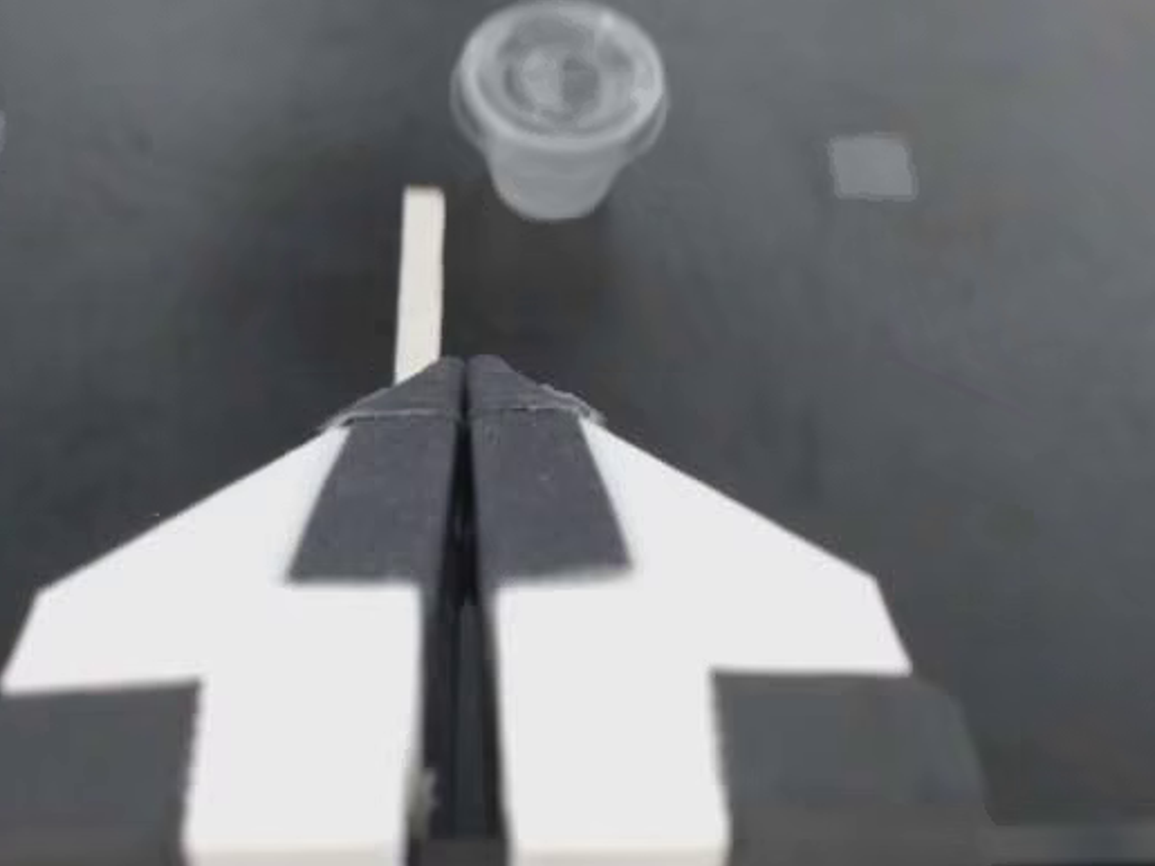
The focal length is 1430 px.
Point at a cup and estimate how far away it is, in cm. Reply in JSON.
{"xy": [559, 79], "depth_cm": 30.6}
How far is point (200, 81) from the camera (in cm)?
34.6
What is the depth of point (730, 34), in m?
0.361
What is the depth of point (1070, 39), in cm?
36.4
